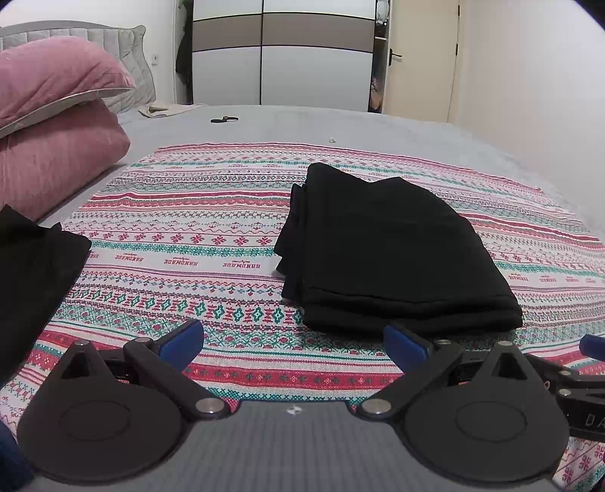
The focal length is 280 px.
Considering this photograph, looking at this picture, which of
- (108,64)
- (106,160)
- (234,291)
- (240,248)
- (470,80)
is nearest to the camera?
(234,291)

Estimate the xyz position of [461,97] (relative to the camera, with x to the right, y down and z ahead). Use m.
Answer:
(1.484, -1.450, 1.890)

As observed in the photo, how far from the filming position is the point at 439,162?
0.62 m

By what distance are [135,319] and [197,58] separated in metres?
2.23

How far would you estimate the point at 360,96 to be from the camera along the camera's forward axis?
1756mm

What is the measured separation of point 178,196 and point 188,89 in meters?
2.04

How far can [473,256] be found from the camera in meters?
0.26

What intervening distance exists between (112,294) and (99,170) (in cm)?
37.6

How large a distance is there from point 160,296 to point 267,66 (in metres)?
2.03

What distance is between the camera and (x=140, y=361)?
0.07 metres

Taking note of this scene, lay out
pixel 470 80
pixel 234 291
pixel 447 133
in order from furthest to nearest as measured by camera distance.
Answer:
pixel 470 80, pixel 447 133, pixel 234 291

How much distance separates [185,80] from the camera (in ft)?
5.84

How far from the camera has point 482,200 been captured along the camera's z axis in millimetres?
447

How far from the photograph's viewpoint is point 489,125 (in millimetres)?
1607

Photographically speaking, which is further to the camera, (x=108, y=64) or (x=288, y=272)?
(x=108, y=64)

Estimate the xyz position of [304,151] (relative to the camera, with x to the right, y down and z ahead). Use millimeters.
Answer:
(17, -234, 584)

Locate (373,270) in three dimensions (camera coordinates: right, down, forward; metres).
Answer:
(0.068, 0.011, 0.243)

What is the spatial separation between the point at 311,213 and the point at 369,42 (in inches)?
77.10

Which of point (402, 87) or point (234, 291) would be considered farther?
point (402, 87)

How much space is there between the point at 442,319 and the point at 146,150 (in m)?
0.72

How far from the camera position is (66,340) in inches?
7.02

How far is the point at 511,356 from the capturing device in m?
0.07
